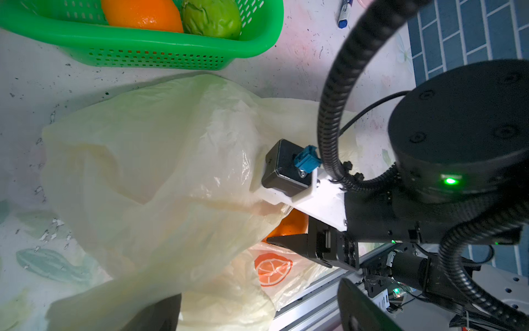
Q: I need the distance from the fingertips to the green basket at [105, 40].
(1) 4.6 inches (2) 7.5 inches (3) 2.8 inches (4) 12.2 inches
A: (2)
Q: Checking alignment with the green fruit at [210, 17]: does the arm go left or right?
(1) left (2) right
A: (1)
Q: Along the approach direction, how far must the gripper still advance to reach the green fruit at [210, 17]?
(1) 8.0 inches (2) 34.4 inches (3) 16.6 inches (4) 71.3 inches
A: (1)
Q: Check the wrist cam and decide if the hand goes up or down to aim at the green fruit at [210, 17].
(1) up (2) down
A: (1)
